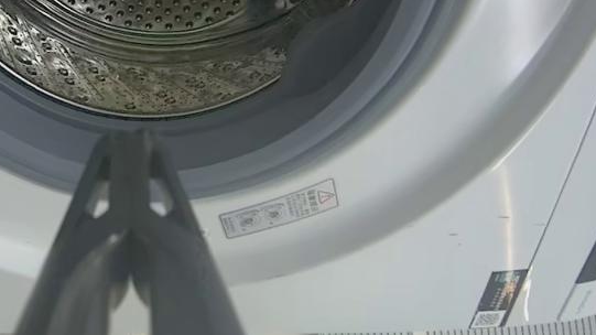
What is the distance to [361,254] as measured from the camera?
40.5 cm

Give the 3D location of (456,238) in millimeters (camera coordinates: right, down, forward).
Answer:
(100, 46, 407)

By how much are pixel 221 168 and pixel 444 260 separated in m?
0.167

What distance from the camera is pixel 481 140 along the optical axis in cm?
36.7

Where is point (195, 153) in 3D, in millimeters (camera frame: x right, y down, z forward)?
(-70, -9, 371)

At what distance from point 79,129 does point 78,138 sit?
1.1 centimetres

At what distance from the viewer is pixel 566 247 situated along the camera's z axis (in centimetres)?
43.2

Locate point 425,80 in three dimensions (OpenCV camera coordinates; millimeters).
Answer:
(71, -51, 345)

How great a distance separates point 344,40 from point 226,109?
9.9 cm

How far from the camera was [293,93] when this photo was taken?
377mm

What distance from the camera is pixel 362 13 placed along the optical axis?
34.0 centimetres

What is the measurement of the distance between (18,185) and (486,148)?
1.000 ft

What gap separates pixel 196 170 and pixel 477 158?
0.563 feet

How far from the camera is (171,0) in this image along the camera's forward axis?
69.5 centimetres

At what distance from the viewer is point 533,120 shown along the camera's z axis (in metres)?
0.352

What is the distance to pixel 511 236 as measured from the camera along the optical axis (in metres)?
0.415

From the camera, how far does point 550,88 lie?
1.124 ft
